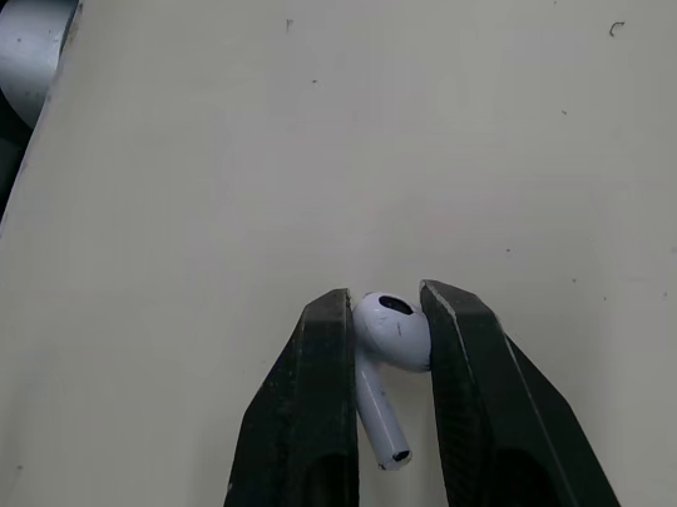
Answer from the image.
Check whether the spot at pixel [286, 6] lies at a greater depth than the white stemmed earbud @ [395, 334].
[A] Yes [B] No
A
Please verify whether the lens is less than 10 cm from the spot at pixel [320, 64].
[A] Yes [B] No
B
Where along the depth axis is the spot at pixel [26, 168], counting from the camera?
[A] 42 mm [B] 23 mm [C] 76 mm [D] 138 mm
D
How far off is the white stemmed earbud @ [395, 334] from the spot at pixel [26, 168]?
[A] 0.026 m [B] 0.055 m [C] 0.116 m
C
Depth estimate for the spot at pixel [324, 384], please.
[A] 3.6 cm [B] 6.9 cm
B
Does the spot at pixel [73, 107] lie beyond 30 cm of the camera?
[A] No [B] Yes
A
